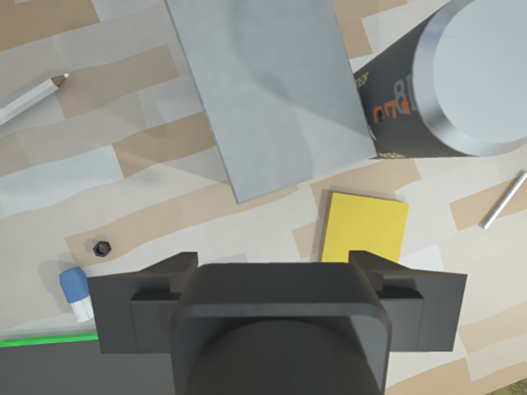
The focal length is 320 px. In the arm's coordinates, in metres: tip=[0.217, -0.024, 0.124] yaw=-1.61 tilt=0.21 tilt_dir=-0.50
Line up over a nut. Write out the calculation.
Nut: at (97, 250)
Spot straight below the gripper: (261, 228)
Gap right in the image ≈ -0.114 m
Gap up in the image ≈ -0.012 m
Image right, in the arm's axes = (cos(yaw), sin(yaw)) = (cos(-1.61), sin(-1.61)) = (-0.039, -0.999)
Image up, in the arm's axes = (-sin(yaw), cos(yaw)) = (0.999, -0.039)
Move = gap right · image right + gap up · image up = -0.114 · (-0.039, -0.999) + (-0.012) · (0.999, -0.039) = (-0.008, 0.114) m
Target = tip + move = (0.217, -0.024) + (-0.008, 0.114) = (0.209, 0.090) m
Length of the move = √((-0.008)² + 0.114²) = 0.114 m
Already lined up (within 0.02 m)? 0.114 ≥ 0.02, so no
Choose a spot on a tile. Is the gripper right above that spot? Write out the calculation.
Tile: at (363, 227)
Spot straight below the gripper: (261, 228)
Gap right in the image ≈ 0.074 m
Gap up in the image ≈ -0.001 m
Image right, in the arm's axes = (cos(yaw), sin(yaw)) = (cos(-1.61), sin(-1.61)) = (-0.039, -0.999)
Image up, in the arm's axes = (-sin(yaw), cos(yaw)) = (0.999, -0.039)
Move = gap right · image right + gap up · image up = 0.074 · (-0.039, -0.999) + (-0.001) · (0.999, -0.039) = (-0.004, -0.074) m
Target = tip + move = (0.217, -0.024) + (-0.004, -0.074) = (0.213, -0.098) m
Length of the move = √((-0.004)² + (-0.074)²) = 0.074 m
Lined up (within 0.02 m)? 0.074 ≥ 0.02, so no
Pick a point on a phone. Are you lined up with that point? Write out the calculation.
Phone: at (79, 368)
Spot straight below the gripper: (261, 228)
Gap right in the image ≈ -0.129 m
Gap up in the image ≈ -0.094 m
Image right, in the arm's axes = (cos(yaw), sin(yaw)) = (cos(-1.61), sin(-1.61)) = (-0.039, -0.999)
Image up, in the arm's axes = (-sin(yaw), cos(yaw)) = (0.999, -0.039)
Move = gap right · image right + gap up · image up = -0.129 · (-0.039, -0.999) + (-0.094) · (0.999, -0.039) = (-0.089, 0.133) m
Target = tip + move = (0.217, -0.024) + (-0.089, 0.133) = (0.128, 0.109) m
Length of the move = √((-0.089)² + 0.133²) = 0.160 m
Lined up (within 0.02 m)? 0.160 ≥ 0.02, so no
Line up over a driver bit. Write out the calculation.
Driver bit: at (504, 200)
Spot straight below the gripper: (261, 228)
Gap right in the image ≈ 0.187 m
Gap up in the image ≈ 0.016 m
Image right, in the arm's axes = (cos(yaw), sin(yaw)) = (cos(-1.61), sin(-1.61)) = (-0.039, -0.999)
Image up, in the arm's axes = (-sin(yaw), cos(yaw)) = (0.999, -0.039)
Move = gap right · image right + gap up · image up = 0.187 · (-0.039, -0.999) + 0.016 · (0.999, -0.039) = (0.009, -0.187) m
Target = tip + move = (0.217, -0.024) + (0.009, -0.187) = (0.226, -0.211) m
Length of the move = √(0.009² + (-0.187)²) = 0.187 m
Already lined up (within 0.02 m)? 0.187 ≥ 0.02, so no
